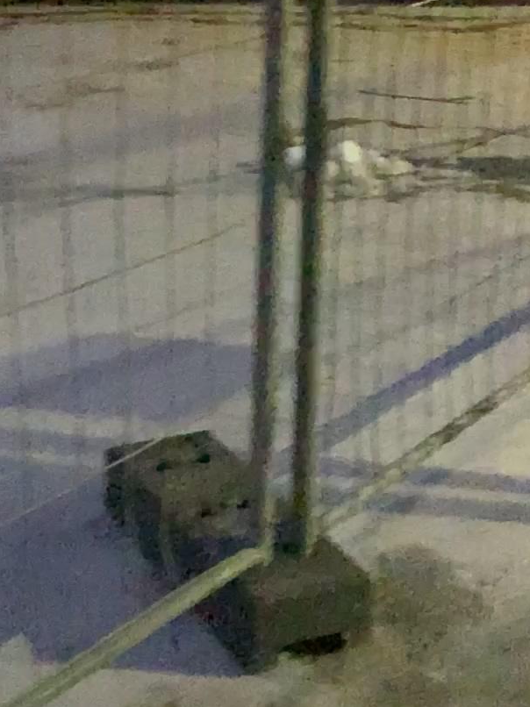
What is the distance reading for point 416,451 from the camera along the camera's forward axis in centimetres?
322

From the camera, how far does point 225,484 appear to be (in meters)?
2.71

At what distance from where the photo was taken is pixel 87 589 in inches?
101

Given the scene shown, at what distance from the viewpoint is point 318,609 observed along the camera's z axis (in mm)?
2444

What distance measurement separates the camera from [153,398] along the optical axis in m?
3.31

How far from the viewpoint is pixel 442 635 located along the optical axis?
2.52m

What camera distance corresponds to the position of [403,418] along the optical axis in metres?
3.38

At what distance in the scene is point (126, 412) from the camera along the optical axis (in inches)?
127
